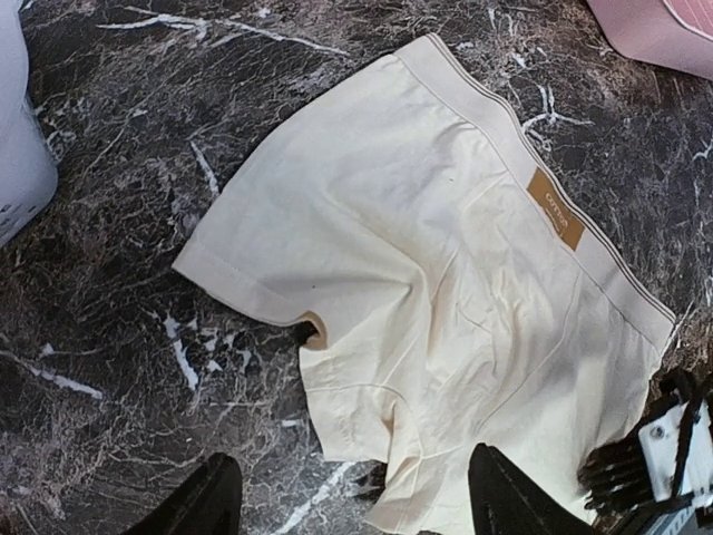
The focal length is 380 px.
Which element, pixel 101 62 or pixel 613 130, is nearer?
pixel 101 62

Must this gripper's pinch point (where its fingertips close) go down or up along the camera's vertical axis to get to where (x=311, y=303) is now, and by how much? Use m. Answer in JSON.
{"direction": "up", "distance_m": 0.037}

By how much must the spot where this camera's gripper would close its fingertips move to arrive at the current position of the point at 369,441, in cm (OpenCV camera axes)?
(0.9, 3.6, 9.2)

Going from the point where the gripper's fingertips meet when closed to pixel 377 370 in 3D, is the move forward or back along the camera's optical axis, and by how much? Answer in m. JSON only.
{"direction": "forward", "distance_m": 0.098}

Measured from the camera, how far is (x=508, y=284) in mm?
205

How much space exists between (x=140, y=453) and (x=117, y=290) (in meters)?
0.09

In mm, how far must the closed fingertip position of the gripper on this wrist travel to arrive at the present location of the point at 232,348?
109

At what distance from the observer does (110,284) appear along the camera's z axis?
0.567 feet

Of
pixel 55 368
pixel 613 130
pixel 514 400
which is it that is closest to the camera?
pixel 55 368

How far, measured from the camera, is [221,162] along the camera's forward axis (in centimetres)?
18.9

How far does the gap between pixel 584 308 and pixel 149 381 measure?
267 mm

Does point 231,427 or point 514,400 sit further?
point 514,400

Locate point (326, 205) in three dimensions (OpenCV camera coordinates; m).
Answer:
(-0.010, -0.033, 0.197)

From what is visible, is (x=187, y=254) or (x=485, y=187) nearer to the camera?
(x=187, y=254)

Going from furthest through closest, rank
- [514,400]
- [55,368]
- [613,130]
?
[613,130] > [514,400] > [55,368]

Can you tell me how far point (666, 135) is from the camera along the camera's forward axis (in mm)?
266

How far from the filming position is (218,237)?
186 mm

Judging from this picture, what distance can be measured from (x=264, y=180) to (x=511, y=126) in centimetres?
16.2

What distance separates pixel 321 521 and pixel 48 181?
23.3 cm

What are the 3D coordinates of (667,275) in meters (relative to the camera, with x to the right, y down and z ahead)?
(0.275, 0.006, 0.247)

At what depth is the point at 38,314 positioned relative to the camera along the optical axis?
0.533 ft

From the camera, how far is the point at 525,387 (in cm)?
20.5

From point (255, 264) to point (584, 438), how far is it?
246 millimetres

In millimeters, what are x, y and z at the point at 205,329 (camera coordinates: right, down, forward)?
(-71, 30, 181)

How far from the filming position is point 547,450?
20.5 centimetres

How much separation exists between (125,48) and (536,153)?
0.28m

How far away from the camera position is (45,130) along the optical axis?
17.0 centimetres
